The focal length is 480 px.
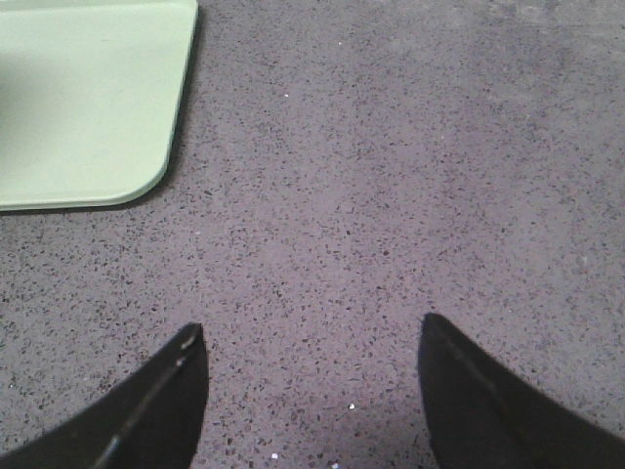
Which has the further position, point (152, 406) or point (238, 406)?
point (238, 406)

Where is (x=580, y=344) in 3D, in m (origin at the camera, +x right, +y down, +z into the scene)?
(0.138, 0.062, 0.248)

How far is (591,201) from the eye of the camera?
304mm

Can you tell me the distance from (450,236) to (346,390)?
11.3cm

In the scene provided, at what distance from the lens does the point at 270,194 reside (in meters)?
0.318

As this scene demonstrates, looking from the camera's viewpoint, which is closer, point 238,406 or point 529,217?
point 238,406

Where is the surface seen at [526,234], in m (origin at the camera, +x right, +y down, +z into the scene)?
(0.130, 0.007, 0.290)

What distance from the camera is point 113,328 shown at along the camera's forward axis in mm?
264

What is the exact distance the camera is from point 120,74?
15.90 inches

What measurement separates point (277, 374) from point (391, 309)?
70 millimetres

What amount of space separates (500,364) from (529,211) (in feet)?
0.776

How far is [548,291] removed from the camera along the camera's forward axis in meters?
0.267

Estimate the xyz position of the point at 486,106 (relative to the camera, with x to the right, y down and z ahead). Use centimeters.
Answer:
(13.3, -8.8, 36.4)

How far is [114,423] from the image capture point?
73 millimetres

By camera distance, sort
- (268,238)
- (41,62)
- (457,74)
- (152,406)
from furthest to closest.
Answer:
(41,62)
(457,74)
(268,238)
(152,406)

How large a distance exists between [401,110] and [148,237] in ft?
0.672

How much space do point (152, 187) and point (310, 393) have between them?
0.172 meters

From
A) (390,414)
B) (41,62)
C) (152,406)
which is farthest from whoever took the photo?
(41,62)

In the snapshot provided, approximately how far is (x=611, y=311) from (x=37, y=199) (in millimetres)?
344

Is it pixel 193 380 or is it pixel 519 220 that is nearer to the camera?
pixel 193 380

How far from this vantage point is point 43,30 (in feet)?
1.481

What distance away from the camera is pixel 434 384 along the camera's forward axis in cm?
10.2

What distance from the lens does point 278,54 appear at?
0.417 meters
